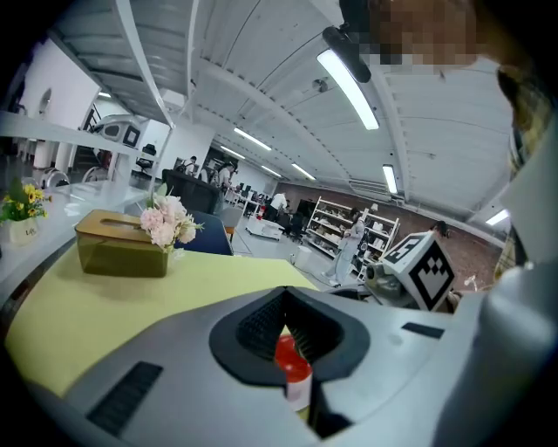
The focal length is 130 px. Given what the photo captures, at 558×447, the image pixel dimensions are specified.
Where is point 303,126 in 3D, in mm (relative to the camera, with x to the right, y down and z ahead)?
(515, -2169, 2572)

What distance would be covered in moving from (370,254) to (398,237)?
101.0 centimetres

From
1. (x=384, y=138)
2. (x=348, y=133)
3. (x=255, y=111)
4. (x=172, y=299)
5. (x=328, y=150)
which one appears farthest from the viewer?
(x=328, y=150)

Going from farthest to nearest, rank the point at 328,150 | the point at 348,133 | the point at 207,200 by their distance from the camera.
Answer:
the point at 328,150 > the point at 348,133 > the point at 207,200

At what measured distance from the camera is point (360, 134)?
6.719 feet

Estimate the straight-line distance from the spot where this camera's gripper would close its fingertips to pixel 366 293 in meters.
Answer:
0.134

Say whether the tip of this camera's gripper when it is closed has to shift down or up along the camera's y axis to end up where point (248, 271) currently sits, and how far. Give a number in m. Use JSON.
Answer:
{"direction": "down", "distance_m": 0.124}

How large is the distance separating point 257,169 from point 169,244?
5.013 meters

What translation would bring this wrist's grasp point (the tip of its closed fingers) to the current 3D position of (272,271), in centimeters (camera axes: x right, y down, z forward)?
(-4.3, 15.1, 41.2)

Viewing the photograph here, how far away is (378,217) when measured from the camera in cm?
336.9

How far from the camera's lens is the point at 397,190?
8.291ft

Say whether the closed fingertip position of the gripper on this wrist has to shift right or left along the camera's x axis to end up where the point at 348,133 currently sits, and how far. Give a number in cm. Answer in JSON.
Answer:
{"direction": "right", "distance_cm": 133.7}

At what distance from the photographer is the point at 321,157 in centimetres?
362.6

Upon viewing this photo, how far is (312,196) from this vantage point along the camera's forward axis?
5.178 meters

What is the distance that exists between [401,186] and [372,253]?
80.81 inches

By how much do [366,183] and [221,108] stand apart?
4810mm

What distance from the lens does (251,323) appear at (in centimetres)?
6.8

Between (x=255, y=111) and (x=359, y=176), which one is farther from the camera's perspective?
(x=359, y=176)

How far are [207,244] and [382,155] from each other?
3.396 m

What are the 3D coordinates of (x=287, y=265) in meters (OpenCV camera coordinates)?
(0.031, 0.215, 0.631)

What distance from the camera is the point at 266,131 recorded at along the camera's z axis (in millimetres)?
3356

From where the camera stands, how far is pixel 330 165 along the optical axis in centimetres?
364.2

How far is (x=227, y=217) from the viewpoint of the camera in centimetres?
153.2

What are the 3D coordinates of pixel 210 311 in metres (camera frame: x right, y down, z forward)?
(-0.044, 0.056, 0.068)

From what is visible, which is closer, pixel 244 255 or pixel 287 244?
pixel 244 255

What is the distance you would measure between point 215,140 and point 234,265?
5.541 m
